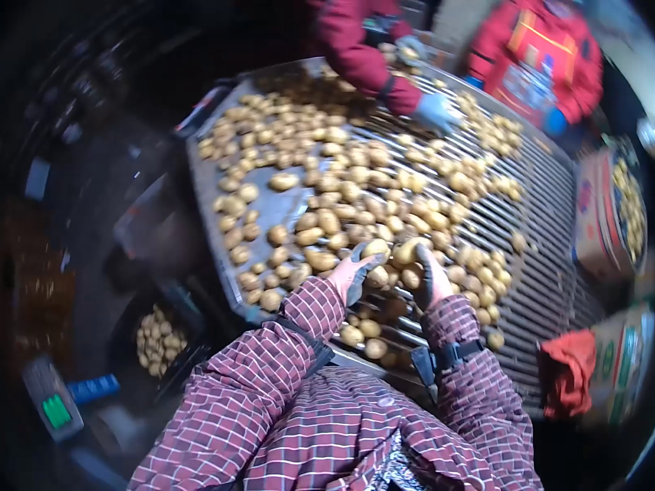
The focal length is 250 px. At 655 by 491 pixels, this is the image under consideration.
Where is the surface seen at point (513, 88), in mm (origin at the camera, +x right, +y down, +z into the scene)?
(833, -697, 725)

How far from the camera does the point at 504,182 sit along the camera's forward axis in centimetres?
60.6

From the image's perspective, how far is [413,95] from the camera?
1.664ft

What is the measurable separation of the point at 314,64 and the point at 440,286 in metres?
0.795

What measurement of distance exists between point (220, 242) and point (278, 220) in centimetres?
14.8

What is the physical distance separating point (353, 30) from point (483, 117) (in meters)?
0.551

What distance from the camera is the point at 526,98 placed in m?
0.718

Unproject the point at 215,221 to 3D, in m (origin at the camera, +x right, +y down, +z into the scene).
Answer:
(-0.270, -0.056, 0.563)

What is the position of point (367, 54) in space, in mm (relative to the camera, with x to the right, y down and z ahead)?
(90, -436, 447)

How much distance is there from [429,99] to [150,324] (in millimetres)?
1119

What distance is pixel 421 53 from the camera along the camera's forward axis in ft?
2.040

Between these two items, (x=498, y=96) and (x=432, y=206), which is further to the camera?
(x=498, y=96)

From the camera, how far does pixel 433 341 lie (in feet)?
1.195

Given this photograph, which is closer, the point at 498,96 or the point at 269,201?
the point at 269,201

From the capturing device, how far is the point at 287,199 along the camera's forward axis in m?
0.605

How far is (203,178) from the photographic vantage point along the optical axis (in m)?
0.588

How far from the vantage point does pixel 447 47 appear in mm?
978

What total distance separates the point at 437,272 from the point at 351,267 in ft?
0.485

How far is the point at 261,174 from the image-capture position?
2.125ft

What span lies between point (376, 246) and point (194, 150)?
0.551m
